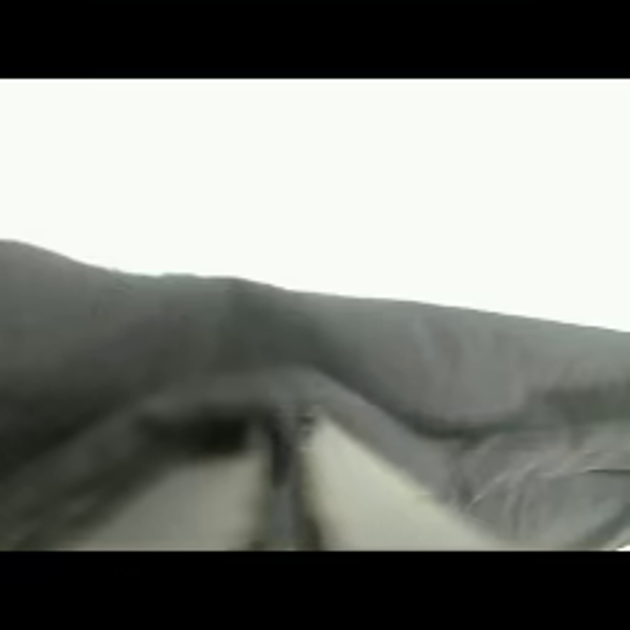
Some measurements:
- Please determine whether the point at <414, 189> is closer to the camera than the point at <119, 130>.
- No.
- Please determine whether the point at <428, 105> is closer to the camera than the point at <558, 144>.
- Yes.
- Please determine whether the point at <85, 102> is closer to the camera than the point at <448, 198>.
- Yes.
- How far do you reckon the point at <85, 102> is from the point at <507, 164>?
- ~19.4 centimeters.
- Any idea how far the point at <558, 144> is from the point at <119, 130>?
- ~22.2 centimeters.
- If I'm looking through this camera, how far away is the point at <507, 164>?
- ~29.9 centimeters.
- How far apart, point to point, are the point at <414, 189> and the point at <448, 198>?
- ~2.2 centimeters.
